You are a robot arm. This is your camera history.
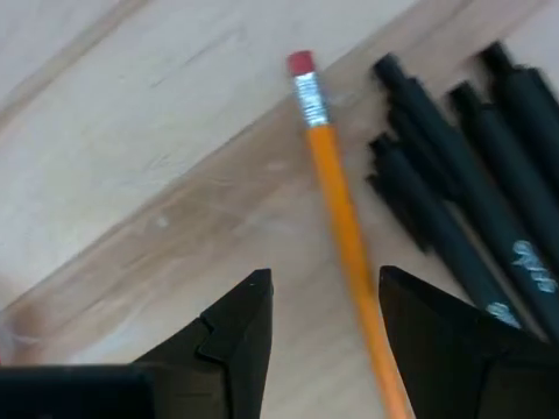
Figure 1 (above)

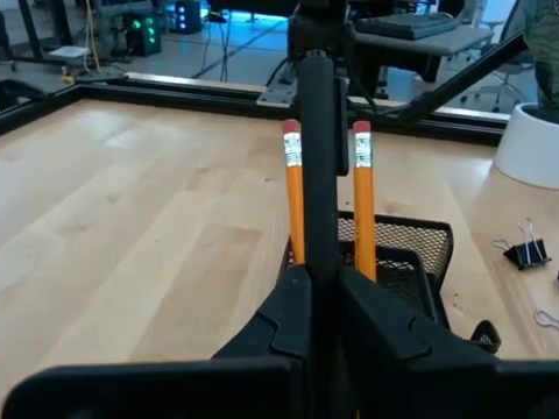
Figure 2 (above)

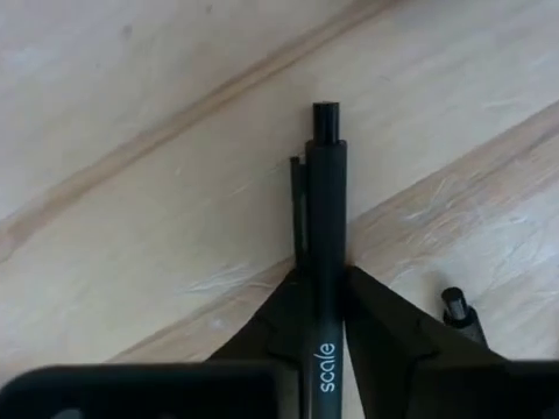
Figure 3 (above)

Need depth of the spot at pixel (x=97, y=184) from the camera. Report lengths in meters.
0.091

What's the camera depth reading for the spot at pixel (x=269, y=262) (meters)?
0.100

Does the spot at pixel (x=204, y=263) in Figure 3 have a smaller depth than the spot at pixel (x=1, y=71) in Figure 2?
yes

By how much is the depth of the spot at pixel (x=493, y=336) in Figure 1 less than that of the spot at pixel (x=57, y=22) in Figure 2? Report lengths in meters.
3.882

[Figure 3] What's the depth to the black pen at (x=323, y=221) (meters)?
0.092

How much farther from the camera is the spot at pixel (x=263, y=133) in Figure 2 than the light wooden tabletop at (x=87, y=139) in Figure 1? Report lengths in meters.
0.409

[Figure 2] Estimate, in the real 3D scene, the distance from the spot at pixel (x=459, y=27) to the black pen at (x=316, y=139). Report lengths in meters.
1.323

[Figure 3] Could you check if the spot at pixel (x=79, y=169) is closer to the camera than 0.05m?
no

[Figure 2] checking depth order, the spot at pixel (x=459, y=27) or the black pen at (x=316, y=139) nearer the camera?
black pen at (x=316, y=139)

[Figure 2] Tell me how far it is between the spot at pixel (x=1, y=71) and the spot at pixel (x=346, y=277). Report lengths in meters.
4.611

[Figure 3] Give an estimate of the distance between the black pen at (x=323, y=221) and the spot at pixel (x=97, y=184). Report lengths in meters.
0.055

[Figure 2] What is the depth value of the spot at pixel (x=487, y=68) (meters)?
0.484

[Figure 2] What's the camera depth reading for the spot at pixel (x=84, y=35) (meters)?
4.151

